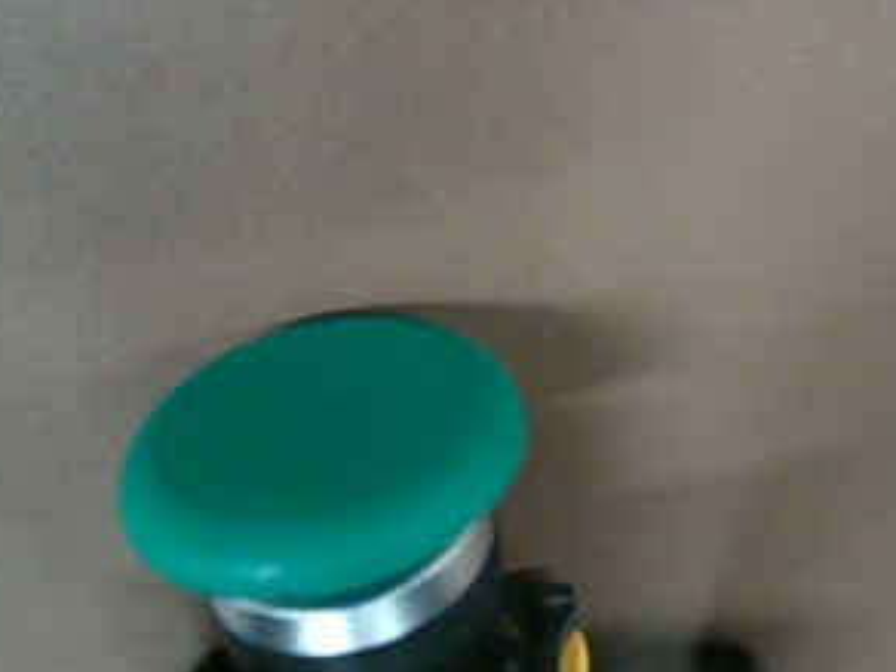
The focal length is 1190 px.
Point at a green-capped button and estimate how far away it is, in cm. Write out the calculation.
Position in the image: (308, 467)
Edge pixels: (140, 551), (505, 369)
Apparent size = √((505 - 140)² + (551 - 369)²) = 408 px
Actual size ≈ 3.8 cm
Distance = focal length × actual size / apparent size = 1190 × 3.8 / 408 = 11.1 cm
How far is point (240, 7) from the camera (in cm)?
11.5
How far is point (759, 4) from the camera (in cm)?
11.5
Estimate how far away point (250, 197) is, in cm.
12.3
